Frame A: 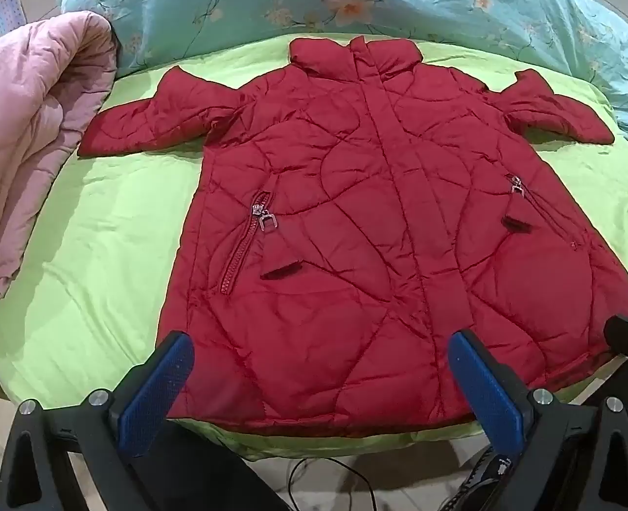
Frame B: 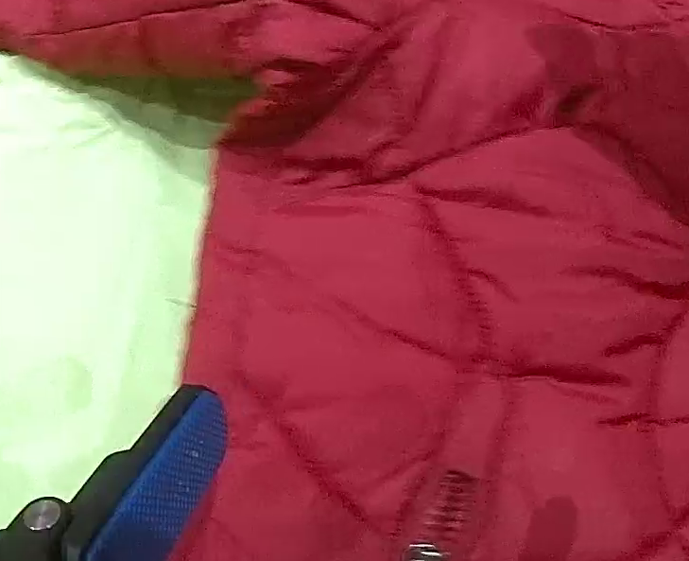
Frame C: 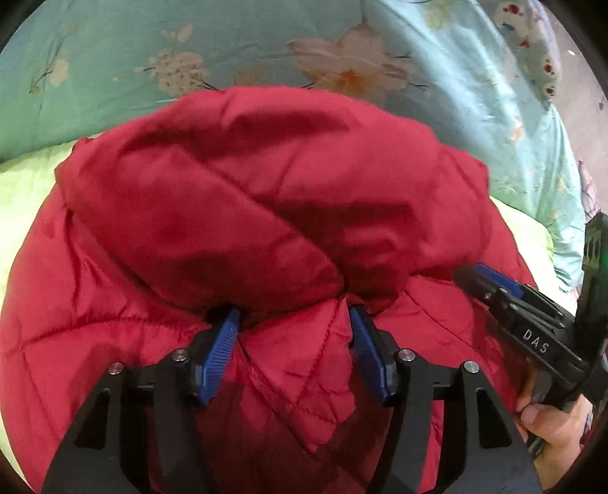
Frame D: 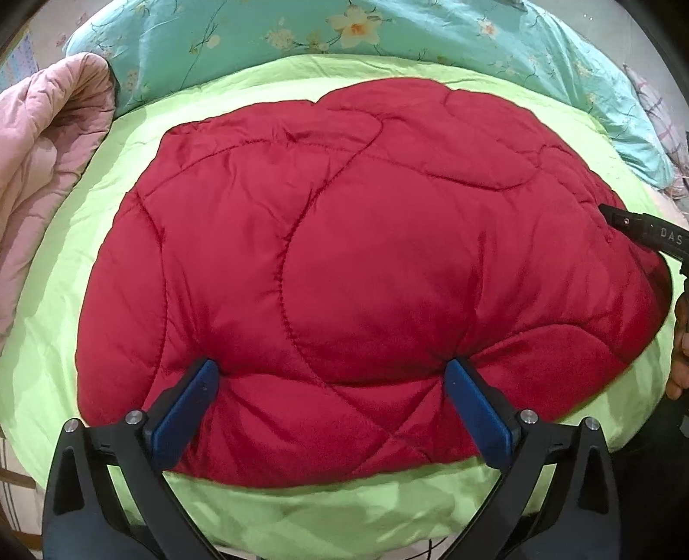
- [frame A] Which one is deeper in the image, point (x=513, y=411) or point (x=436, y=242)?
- Point (x=436, y=242).
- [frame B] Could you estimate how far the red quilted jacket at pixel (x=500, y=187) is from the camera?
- 18.6 cm.
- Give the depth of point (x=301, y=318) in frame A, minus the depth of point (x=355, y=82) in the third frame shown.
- 9.2 cm.
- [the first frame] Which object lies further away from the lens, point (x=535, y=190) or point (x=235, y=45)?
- Point (x=235, y=45).
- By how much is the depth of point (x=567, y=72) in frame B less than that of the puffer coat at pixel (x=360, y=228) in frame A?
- 11.1 cm.
